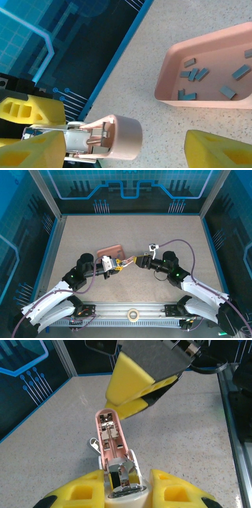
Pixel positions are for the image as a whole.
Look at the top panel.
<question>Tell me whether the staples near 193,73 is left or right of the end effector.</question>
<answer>right</answer>
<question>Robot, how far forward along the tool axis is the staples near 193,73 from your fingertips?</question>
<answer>0.260 metres</answer>
